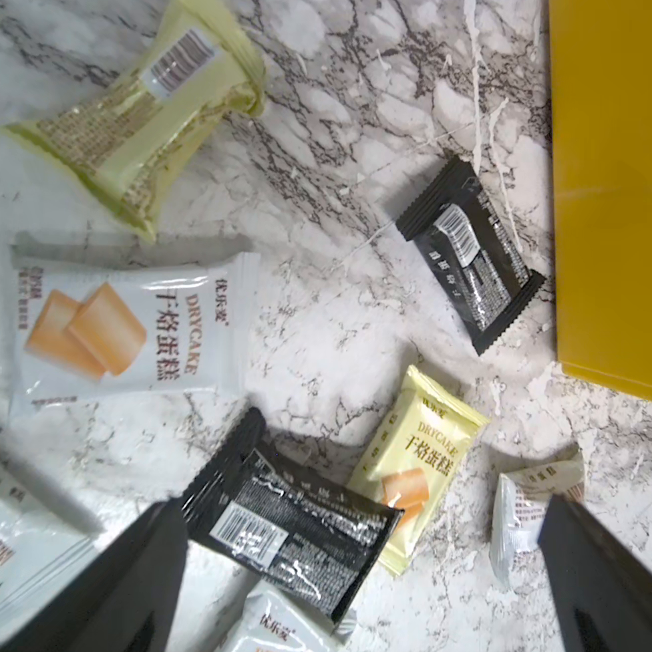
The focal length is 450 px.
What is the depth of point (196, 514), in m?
0.17
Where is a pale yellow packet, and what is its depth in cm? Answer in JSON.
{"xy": [127, 139], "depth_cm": 14.1}
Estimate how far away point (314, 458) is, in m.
0.20
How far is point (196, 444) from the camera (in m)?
0.18
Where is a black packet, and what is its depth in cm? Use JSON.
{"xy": [452, 226], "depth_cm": 20.1}
